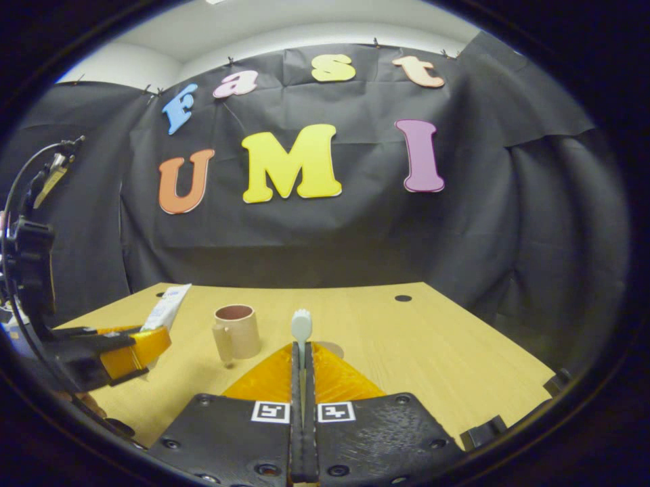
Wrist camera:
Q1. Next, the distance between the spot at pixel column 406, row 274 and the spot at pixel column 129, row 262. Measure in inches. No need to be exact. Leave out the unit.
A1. 50

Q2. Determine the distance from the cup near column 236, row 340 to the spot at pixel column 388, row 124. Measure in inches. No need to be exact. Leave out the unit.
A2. 34

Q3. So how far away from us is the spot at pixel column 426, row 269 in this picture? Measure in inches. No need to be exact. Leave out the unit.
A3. 29

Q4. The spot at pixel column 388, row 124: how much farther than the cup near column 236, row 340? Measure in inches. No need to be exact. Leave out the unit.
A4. 13

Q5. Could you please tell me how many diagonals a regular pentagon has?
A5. Five diagonals

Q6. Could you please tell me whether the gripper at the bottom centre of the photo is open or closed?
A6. The gripper is closed, with its jaws held together around a thin object.

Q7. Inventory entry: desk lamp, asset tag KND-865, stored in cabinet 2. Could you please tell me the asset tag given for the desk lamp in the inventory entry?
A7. KND-865

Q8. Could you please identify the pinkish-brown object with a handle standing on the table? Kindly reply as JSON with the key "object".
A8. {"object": "mug"}

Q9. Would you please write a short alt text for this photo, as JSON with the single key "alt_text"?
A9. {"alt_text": "Fisheye view from a gripper over a light wooden table with a mug on it, in front of a black cloth backdrop with colourful letters reading Fast UMI"}

